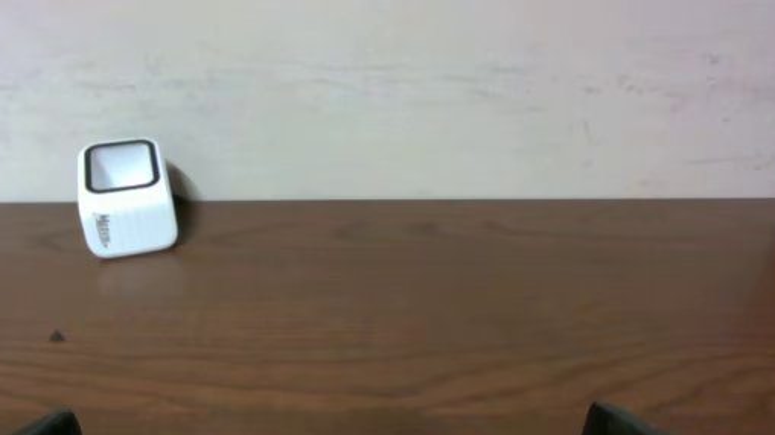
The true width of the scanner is 87 millimetres.
